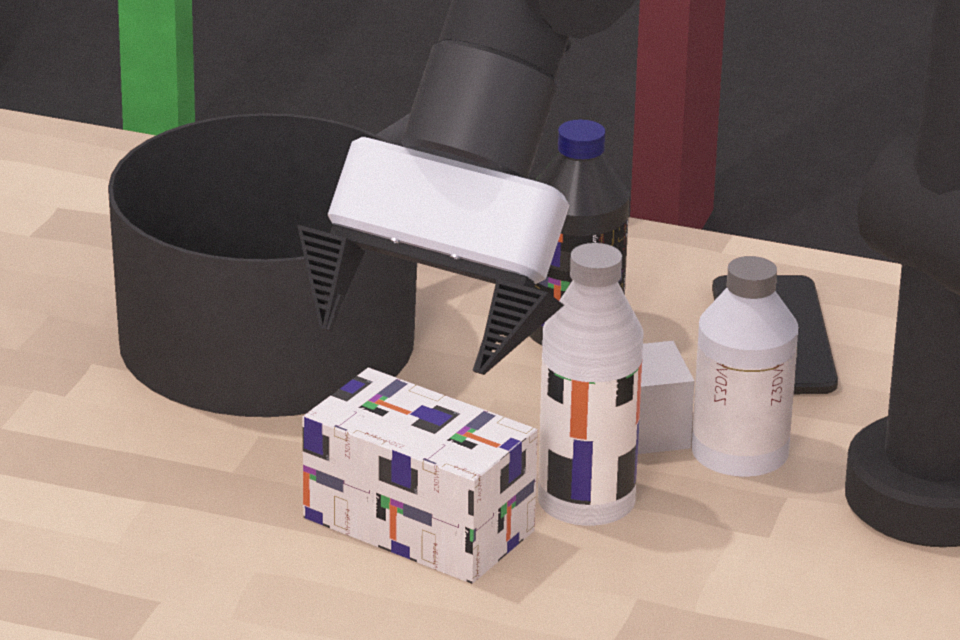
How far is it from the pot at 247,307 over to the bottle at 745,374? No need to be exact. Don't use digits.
Thirty-one centimetres.
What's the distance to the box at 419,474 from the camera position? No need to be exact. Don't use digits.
Two hundred three centimetres.
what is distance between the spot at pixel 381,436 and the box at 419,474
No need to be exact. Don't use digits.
Four centimetres.
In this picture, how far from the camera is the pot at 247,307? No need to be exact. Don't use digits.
Two hundred sixteen centimetres.
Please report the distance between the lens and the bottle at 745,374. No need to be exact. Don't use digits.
Two hundred eleven centimetres.
